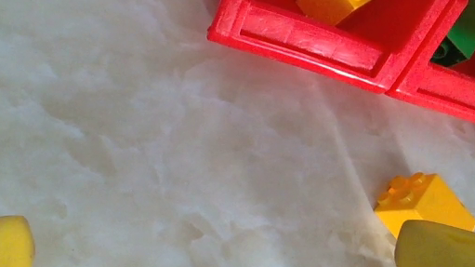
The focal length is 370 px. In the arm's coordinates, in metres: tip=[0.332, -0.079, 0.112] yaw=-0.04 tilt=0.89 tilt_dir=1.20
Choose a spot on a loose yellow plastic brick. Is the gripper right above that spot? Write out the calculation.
Loose yellow plastic brick: at (425, 203)
Going straight down, the gripper lands at: (138, 240)
Error right in the image ≈ 0.155 m
Error up in the image ≈ 0.020 m
Image right, in the arm's axes = (cos(yaw), sin(yaw)) = (cos(-0.04), sin(-0.04)) = (0.999, -0.040)
Image up, in the arm's axes = (-sin(yaw), cos(yaw)) = (0.040, 0.999)
Move = error right * image right + error up * image up = 0.155 * (0.999, -0.040) + 0.020 * (0.040, 0.999) = (0.156, 0.014) m
Goal = tip + move = (0.332, -0.079) + (0.156, 0.014) = (0.488, -0.065) m
Length of the move = sqrt(0.156^2 + 0.014^2) = 0.157 m
Lined up (within 0.02 m)? 0.157 >= 0.02, so no
